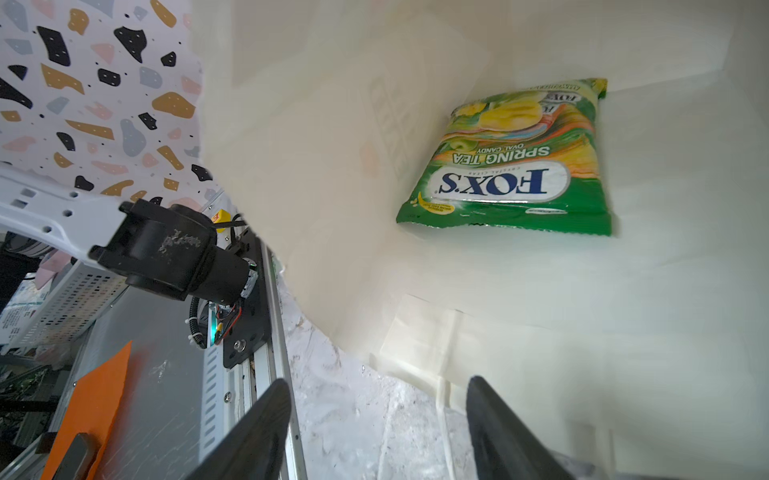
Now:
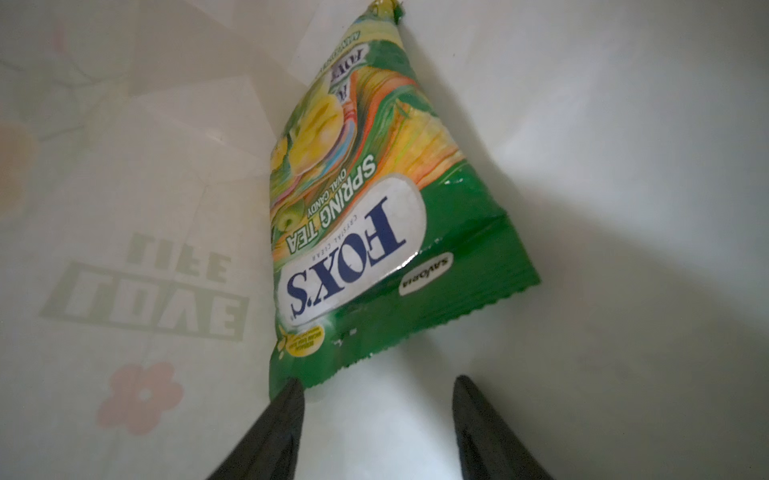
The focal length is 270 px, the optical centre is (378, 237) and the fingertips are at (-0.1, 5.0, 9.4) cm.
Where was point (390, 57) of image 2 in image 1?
[589, 112]
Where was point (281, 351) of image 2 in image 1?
[415, 204]
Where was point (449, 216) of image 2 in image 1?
[579, 197]
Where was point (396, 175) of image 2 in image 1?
[562, 163]
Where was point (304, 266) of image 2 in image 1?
[461, 173]
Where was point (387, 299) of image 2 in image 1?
[515, 211]
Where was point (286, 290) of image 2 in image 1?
[441, 177]
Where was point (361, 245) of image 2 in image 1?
[514, 181]
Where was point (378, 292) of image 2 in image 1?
[511, 206]
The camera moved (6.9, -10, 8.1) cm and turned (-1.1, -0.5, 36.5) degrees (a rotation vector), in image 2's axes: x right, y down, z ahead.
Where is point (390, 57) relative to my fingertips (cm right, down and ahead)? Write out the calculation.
Same point in image 1: (589, 112)
Lens distortion: small, but non-square pixels can throw off triangulation
Estimated depth ≈ 12.4 cm
Right of the camera ≈ 0.6 cm
Down from the camera ≈ -7.8 cm
From the fingertips = (right, down, depth) - fingertips = (0.6, -7.8, 12.4) - (-0.1, 5.0, 9.4) = (0.7, -12.8, 3.0) cm
Is that point where the fingertips would close? no
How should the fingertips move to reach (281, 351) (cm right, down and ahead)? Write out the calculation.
Same point in image 1: (415, 204)
Lens distortion: small
Corrected for the turn = (415, 204) rotated by (1.1, 0.5, -36.5) degrees = (389, 183)
Shift in y = 183 - 351 = -168 px
Pixels from centre = 183 - 237 = -54 px
Depth = (focal length · move down - pixels from centre · move ahead) / shift = (270 · (-10) - (-54) · 8.1) / (-168) = (-2700 - (-437.4)) / (-168) = -2262.6 / (-168) = 13.5 cm
Right of the camera ≈ -4.8 cm
Down from the camera ≈ 5.3 cm
From the fingertips = (right, down, depth) - fingertips = (-4.8, 5.3, 13.5) - (-0.1, 5.0, 9.4) = (-4.7, 0.3, 4.1) cm
Is that point where the fingertips would close? no
